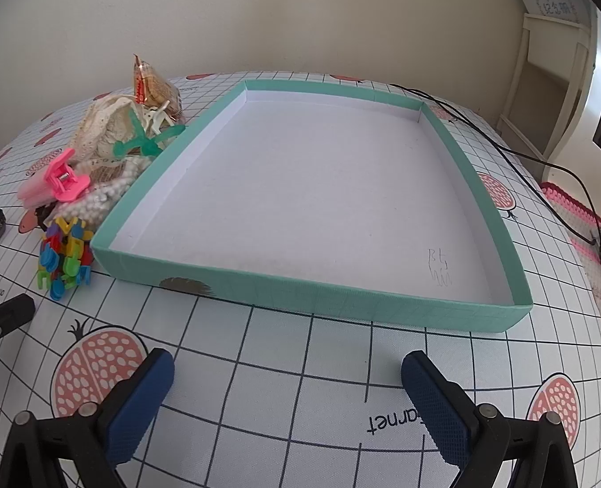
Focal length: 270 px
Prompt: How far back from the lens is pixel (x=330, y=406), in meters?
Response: About 0.096 m.

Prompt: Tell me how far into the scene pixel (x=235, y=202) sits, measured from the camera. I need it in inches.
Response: About 6.8 in.

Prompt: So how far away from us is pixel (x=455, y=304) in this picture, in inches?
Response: About 3.9 in.

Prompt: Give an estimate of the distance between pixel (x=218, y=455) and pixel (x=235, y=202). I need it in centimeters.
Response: About 14.4 cm.

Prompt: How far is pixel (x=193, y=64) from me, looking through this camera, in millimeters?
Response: About 489 mm.

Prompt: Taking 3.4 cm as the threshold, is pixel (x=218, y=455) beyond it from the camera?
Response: Yes.

